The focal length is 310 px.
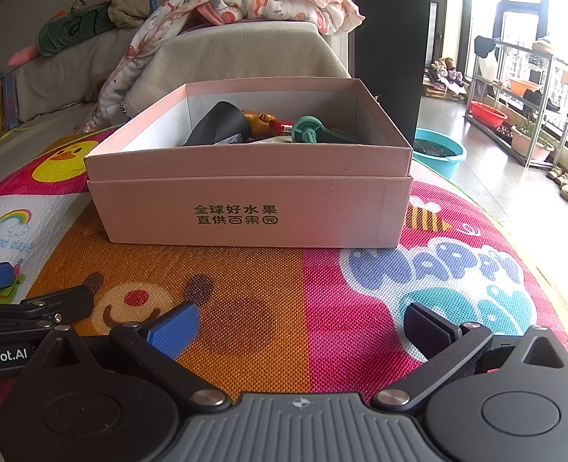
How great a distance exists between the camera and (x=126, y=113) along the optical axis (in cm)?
43.3

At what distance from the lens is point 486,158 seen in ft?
5.299

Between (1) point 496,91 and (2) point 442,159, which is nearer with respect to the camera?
(2) point 442,159

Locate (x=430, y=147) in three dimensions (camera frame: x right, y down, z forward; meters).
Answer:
(0.723, -0.419, 1.398)

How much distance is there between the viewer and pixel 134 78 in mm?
471

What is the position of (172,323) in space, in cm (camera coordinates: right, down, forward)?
(-3.8, 3.1, 9.9)

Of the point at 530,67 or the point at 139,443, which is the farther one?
the point at 530,67

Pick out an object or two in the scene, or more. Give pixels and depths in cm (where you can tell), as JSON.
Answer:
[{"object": "small brown figurine", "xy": [256, 117], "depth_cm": 30.6}, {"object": "teal basin", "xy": [439, 152]}, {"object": "beige covered sofa", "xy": [229, 57], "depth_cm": 41.1}, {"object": "bright cartoon-printed play mat", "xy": [296, 305], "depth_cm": 16.2}, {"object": "round flange", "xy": [311, 129], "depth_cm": 26.2}]

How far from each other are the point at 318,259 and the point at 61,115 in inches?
44.17

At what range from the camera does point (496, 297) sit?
6.18 inches

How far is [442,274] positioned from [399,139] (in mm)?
86

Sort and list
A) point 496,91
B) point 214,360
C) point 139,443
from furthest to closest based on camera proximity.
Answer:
point 496,91 → point 214,360 → point 139,443

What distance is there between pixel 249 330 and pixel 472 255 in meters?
0.154

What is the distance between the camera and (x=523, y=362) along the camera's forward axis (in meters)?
0.058

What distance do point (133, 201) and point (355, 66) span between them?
2.887 feet

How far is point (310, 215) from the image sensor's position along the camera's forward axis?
0.179 meters

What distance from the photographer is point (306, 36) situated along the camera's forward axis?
15.17 inches

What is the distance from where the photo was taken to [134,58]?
1.505ft
